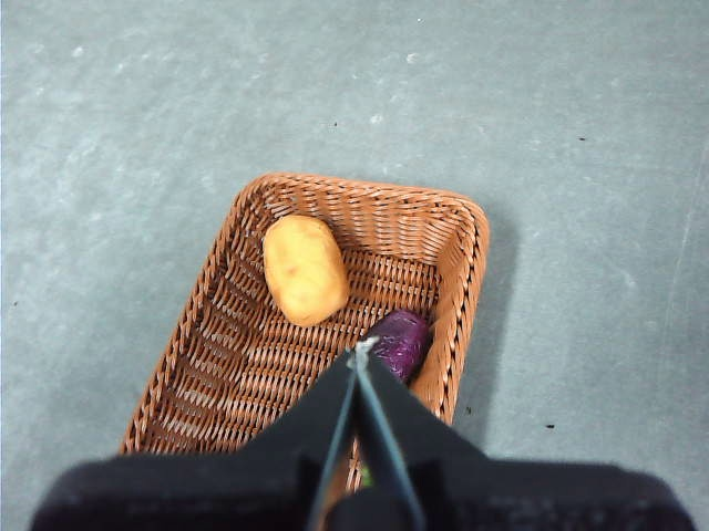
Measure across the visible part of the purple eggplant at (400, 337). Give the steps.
Actual size ≈ 3.8 cm
Endpoints: (382, 319), (423, 360)
Size in pixels = sqrt((423 - 382)^2 + (360 - 319)^2) = 58 px
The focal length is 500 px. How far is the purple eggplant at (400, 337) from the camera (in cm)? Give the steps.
Distance = focal length * actual size / size in pixels = 500 * 3.8 / 58 = 32.8 cm
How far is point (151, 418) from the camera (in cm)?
31.9
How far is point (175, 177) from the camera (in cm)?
48.9
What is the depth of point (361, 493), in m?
0.091
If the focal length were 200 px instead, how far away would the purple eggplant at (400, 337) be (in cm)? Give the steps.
Distance = focal length * actual size / size in pixels = 200 * 3.8 / 58 = 13.1 cm
